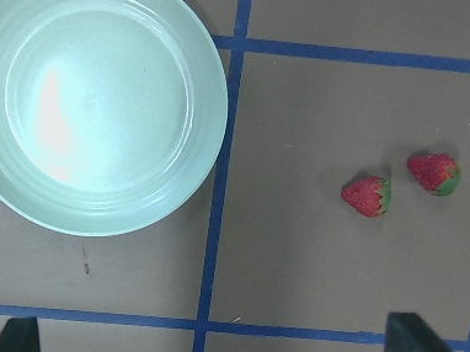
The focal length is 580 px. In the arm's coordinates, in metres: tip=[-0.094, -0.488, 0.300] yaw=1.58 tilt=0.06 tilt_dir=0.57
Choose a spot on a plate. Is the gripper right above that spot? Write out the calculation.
Plate: at (92, 97)
Spot straight below the gripper: (180, 141)
Offset right in the picture ~ -0.066 m
Offset up in the picture ~ 0.035 m
Picture right, in the arm's axes = (cos(yaw), sin(yaw)) = (cos(1.58), sin(1.58)) = (-0.009, 1.000)
Picture up, in the arm's axes = (-sin(yaw), cos(yaw)) = (-1.000, -0.009)
Move = offset right * picture right + offset up * picture up = -0.066 * (-0.009, 1.000) + 0.035 * (-1.000, -0.009) = (-0.034, -0.066) m
New position = tip + move = (-0.094, -0.488) + (-0.034, -0.066) = (-0.128, -0.554) m
Distance to move = sqrt((-0.034)**2 + (-0.066)**2) = 0.074 m
Lined up (within 0.02 m)? 0.074 >= 0.02, so no
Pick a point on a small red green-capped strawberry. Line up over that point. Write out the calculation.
Small red green-capped strawberry: at (366, 195)
Spot straight below the gripper: (180, 141)
Offset right in the picture ~ 0.141 m
Offset up in the picture ~ -0.042 m
Picture right, in the arm's axes = (cos(yaw), sin(yaw)) = (cos(1.58), sin(1.58)) = (-0.009, 1.000)
Picture up, in the arm's axes = (-sin(yaw), cos(yaw)) = (-1.000, -0.009)
Move = offset right * picture right + offset up * picture up = 0.141 * (-0.009, 1.000) + (-0.042) * (-1.000, -0.009) = (0.041, 0.141) m
New position = tip + move = (-0.094, -0.488) + (0.041, 0.141) = (-0.053, -0.347) m
Distance to move = sqrt(0.041**2 + 0.141**2) = 0.147 m
Lined up already (within 0.02 m)? 0.147 >= 0.02, so no
